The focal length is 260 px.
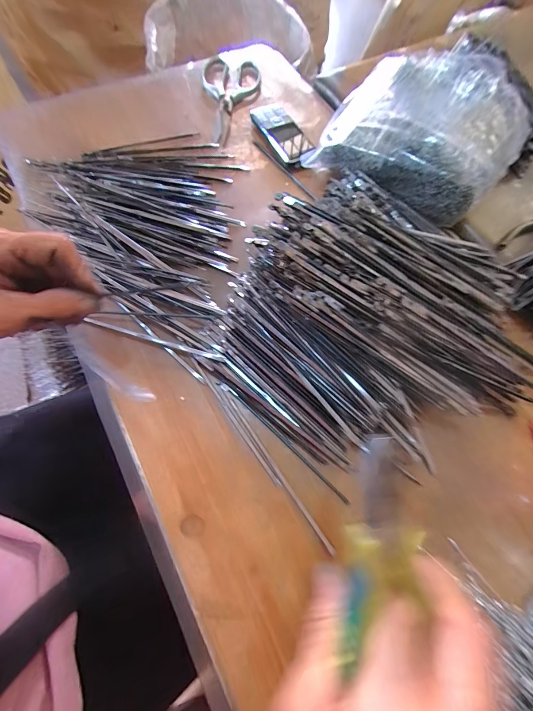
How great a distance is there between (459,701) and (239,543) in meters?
0.16

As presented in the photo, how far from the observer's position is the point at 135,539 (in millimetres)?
304

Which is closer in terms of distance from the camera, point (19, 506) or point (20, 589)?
point (20, 589)

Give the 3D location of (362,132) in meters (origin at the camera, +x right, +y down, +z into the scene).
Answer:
(0.121, -0.279, 0.329)

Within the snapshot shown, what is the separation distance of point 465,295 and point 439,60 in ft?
1.26

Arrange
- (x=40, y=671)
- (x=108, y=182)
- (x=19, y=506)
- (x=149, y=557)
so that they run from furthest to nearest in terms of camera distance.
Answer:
(x=108, y=182), (x=149, y=557), (x=19, y=506), (x=40, y=671)

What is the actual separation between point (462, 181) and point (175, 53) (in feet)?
2.49

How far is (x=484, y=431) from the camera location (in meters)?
0.27

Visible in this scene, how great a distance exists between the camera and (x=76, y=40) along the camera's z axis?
2.030ft

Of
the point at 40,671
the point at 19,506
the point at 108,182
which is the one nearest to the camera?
the point at 40,671

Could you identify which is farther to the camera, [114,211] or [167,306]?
[114,211]

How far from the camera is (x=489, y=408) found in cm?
27.5

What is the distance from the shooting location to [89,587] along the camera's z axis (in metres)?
0.27

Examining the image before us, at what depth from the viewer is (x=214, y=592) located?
8.54 inches

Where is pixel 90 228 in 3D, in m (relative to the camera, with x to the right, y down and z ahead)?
(-0.218, -0.157, 0.325)

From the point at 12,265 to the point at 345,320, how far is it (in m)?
0.25

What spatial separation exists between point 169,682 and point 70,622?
0.400ft

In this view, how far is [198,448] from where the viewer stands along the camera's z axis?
0.834 feet

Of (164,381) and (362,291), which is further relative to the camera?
(164,381)

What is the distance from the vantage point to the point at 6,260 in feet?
0.56

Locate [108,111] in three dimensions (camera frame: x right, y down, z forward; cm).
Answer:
(-27.8, -43.0, 46.3)

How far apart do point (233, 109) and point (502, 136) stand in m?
0.39

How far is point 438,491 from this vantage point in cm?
25.1
